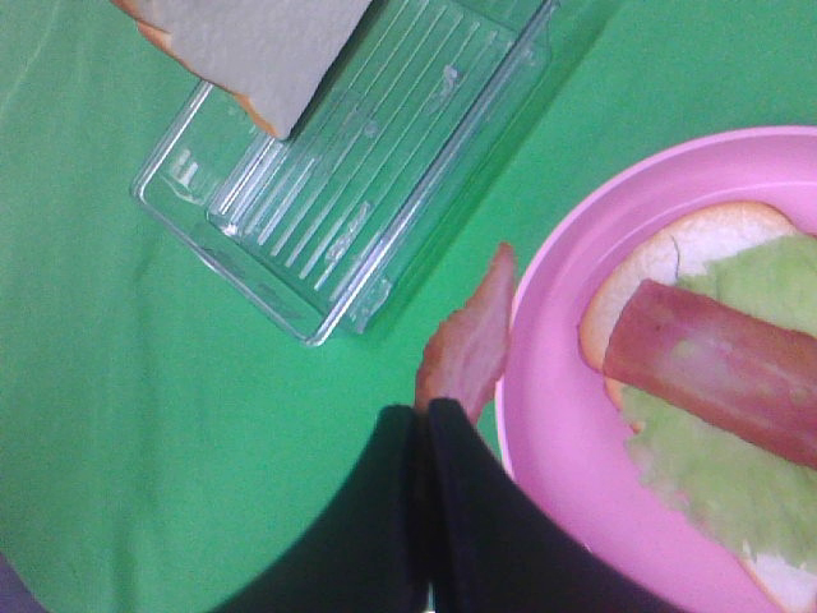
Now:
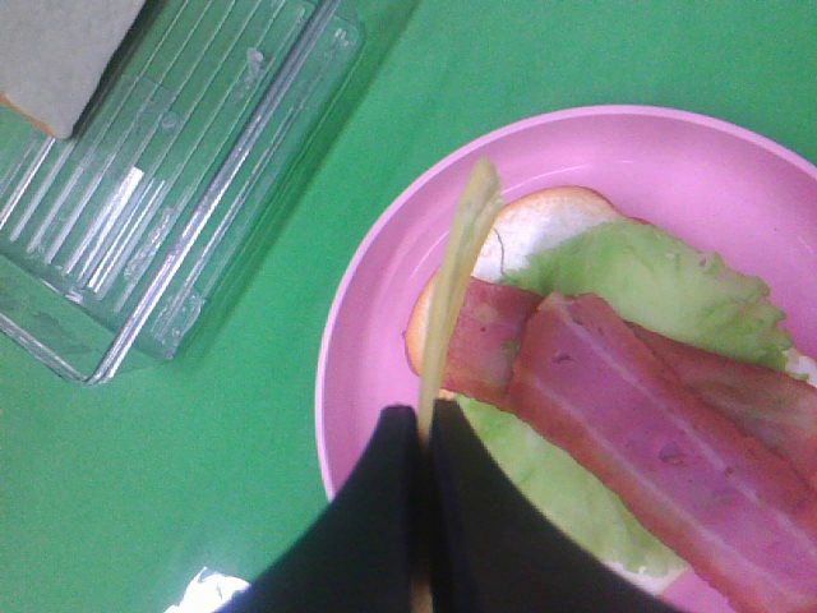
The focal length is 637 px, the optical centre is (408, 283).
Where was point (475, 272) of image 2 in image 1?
[652, 275]
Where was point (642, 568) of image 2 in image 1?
[803, 564]
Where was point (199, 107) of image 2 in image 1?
[397, 117]
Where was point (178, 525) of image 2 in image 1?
hidden
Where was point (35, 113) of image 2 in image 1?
[266, 117]
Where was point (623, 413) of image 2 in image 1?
[793, 416]
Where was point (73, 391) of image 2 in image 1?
[275, 353]
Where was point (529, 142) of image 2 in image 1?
[711, 158]
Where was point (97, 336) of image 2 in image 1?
[302, 308]
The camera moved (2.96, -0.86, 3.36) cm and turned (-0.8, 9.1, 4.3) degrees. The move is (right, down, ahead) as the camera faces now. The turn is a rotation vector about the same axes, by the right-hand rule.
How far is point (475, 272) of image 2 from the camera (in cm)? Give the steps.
Match in image 1: (652, 275)
Lens distortion: small
Without the rotation = (652, 275) rotated by (0.8, -9.1, -4.3) degrees = (540, 253)
Shift in x = 540 - 475 = 65 px
Pixels from centre = 540 - 408 = 132 px
Depth = (focal length * move right - pixels from centre * move ahead) / shift = (637 * 2.96 - 132 * 3.36) / 65 = (1885.52 - 443.52) / 65 = 1442 / 65 = 22.2 cm
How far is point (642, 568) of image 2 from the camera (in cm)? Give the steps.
Match in image 1: (803, 564)
Lens distortion: small
Without the rotation = (803, 564) rotated by (0.8, -9.1, -4.3) degrees = (690, 507)
Shift in y = 507 - 568 = -61 px
Pixels from centre = 507 - 283 = 224 px
Depth = (focal length * move down - pixels from centre * move ahead) / shift = (637 * (-0.86) - 224 * 3.36) / (-61) = (-547.82 - 752.64) / (-61) = -1300.46 / (-61) = 21.3 cm
